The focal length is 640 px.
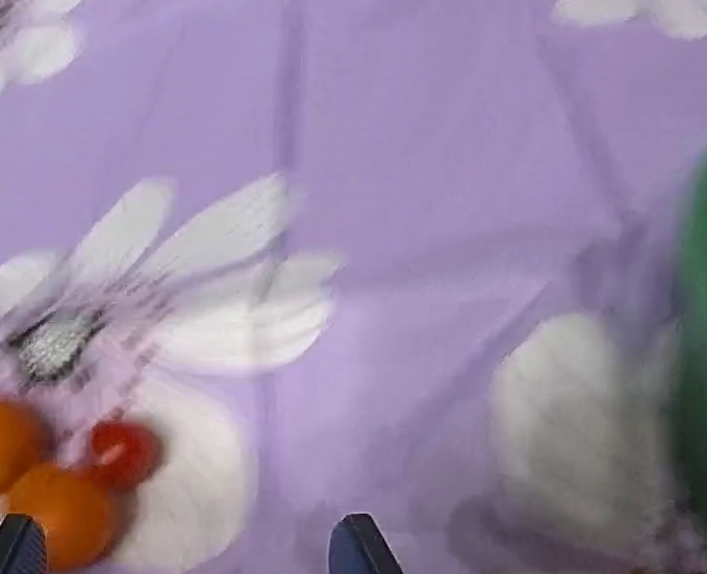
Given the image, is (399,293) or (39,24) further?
(39,24)

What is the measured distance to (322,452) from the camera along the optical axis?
0.741 ft

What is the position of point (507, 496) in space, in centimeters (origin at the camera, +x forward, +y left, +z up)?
(19.2, -5.1, -6.3)

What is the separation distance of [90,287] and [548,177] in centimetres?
22.4

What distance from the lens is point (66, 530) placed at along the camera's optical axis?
0.635 feet

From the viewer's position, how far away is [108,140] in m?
0.397

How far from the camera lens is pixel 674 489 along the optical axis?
0.186 m

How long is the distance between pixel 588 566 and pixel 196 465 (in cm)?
14.7

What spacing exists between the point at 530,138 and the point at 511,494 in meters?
0.188

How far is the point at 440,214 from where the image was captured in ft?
0.956

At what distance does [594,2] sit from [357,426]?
0.373m

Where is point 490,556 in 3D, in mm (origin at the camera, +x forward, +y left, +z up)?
(183, -46, -80)

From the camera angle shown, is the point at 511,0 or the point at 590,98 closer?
the point at 590,98

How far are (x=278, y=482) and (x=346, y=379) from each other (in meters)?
0.045

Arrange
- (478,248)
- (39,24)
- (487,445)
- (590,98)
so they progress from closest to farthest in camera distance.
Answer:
(487,445) → (478,248) → (590,98) → (39,24)

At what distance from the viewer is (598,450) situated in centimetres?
18.3

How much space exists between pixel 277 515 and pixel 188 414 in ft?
0.182

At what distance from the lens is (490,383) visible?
214mm

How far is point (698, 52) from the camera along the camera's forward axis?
1.199 ft

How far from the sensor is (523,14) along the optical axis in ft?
1.369

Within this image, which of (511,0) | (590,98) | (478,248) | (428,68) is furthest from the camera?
(511,0)

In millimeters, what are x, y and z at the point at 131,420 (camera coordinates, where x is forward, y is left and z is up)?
(231, 84, -51)

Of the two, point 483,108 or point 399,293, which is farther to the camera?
point 483,108
